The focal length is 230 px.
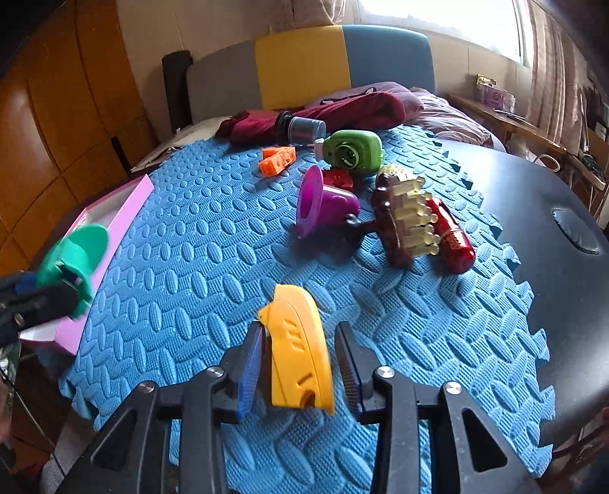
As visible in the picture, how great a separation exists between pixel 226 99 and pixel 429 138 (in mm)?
912

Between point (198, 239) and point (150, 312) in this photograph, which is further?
point (198, 239)

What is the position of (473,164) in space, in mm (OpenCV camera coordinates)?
(298, -173, 288)

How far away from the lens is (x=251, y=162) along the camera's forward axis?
314 millimetres

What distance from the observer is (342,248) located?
0.178 m

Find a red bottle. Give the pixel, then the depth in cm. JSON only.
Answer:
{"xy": [451, 236], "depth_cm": 13.9}

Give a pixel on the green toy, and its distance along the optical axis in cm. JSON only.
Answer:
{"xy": [352, 152], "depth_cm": 21.3}

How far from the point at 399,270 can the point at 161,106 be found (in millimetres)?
1655

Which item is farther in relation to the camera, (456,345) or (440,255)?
(440,255)

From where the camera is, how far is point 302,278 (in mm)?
165

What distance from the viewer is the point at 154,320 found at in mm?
156

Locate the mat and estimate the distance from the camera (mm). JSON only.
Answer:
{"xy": [190, 266], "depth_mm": 189}

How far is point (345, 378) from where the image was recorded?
0.285 feet

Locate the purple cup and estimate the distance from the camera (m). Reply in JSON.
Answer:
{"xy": [324, 201], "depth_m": 0.162}

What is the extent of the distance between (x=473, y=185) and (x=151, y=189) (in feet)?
1.599

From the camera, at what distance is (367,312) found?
141mm

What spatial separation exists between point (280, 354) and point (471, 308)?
0.131m

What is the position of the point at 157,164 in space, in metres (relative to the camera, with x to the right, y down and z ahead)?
(-0.416, -0.296, 0.548)

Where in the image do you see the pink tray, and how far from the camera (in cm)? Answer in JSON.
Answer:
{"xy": [110, 213], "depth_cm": 31.4}

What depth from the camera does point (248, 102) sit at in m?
0.826

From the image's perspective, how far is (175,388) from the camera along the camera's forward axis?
0.228 ft

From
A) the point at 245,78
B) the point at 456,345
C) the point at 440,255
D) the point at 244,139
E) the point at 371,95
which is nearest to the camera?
the point at 456,345

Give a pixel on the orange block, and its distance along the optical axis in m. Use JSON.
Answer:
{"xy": [278, 160], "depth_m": 0.254}
